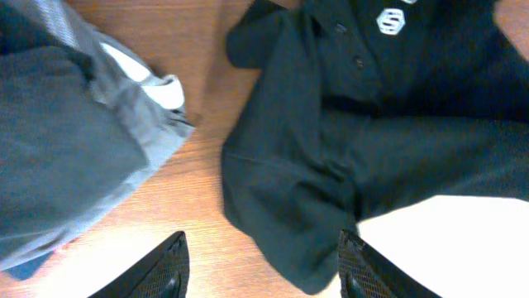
My fingers vs the grey garment at (35, 231): how far apart, left to right, in centimeters? Answer: It comes to 15.4 cm to the left.
State whether the black fabric at (381, 125) appears left or right of the gripper. Answer: Pretty sure it's right.
What is the projected distance from the fingertips to the black fabric at (381, 125) along the approach direction, in centimeters? Answer: Approx. 18.1 cm.
What's the spacing between the jaw tips and the tiny white logo at (390, 20), in centimeters? Answer: The tiny white logo at (390, 20) is 28.6 cm away.
what depth is the grey garment at (35, 231) at
(in centimeters) Answer: 17.9 cm from the camera.
